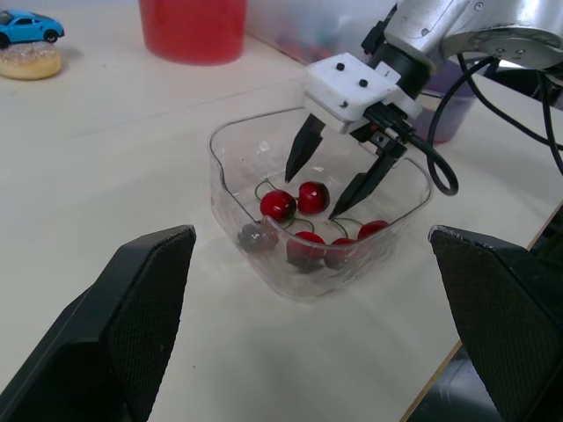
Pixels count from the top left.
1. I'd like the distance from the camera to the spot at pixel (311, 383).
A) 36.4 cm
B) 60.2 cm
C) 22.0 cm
C
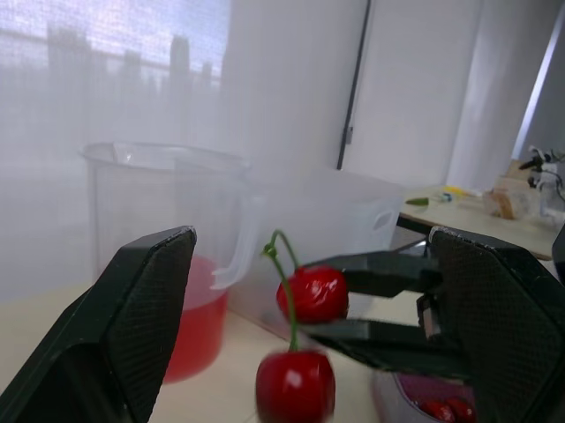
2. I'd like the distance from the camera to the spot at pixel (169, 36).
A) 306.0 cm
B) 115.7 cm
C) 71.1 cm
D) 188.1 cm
C
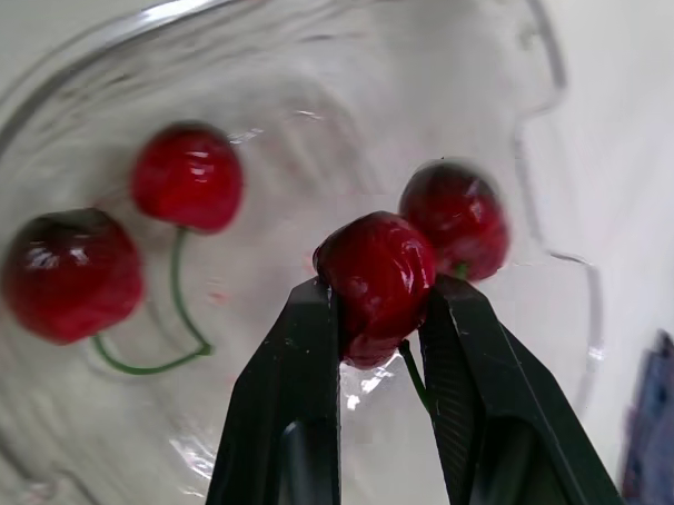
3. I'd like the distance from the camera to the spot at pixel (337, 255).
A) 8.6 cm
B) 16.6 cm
A
